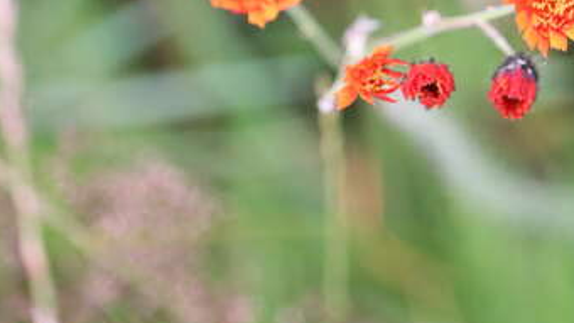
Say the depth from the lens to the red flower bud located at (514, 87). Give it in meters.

~0.155 m

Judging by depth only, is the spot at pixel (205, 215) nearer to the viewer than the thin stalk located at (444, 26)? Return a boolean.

false

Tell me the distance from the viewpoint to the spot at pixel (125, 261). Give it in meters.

~0.234 m

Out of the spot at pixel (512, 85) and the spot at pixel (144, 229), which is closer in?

the spot at pixel (512, 85)

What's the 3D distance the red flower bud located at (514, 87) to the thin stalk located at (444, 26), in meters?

~0.012 m

